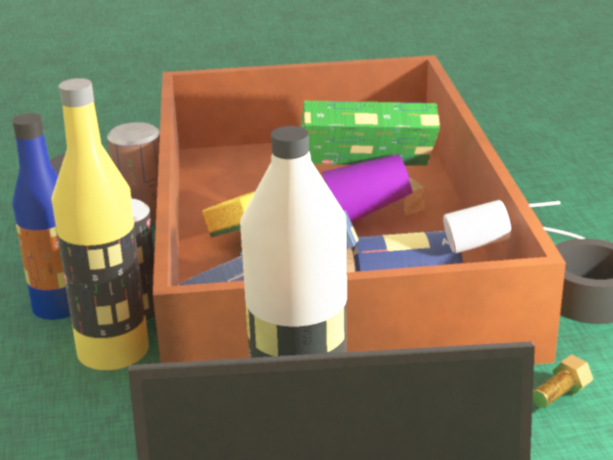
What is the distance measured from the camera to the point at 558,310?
3.420ft

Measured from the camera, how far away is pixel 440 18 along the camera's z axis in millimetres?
2070

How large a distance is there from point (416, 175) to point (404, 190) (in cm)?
16.2

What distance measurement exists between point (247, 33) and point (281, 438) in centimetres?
135.3

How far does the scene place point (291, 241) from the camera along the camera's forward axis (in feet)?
2.733

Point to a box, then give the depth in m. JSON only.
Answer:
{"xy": [370, 131], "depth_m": 1.279}

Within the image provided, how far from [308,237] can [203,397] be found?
0.155 m

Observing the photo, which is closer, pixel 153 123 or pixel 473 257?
pixel 473 257

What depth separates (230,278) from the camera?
1054 millimetres

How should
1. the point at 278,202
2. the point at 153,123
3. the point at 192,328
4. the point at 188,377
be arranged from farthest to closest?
the point at 153,123, the point at 192,328, the point at 278,202, the point at 188,377

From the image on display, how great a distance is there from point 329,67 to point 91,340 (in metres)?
0.621

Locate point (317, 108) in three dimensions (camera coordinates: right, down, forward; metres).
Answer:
(0.014, -0.149, 1.277)

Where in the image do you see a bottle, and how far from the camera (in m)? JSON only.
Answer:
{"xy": [97, 241], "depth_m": 1.009}

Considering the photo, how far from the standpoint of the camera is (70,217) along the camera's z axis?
0.998 m

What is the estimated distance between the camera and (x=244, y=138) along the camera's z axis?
1.554m

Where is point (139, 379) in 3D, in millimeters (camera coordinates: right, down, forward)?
(-123, 110, 765)

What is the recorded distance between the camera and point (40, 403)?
103.7 cm

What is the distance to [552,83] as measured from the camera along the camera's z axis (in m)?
1.750

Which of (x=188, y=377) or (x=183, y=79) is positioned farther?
(x=183, y=79)
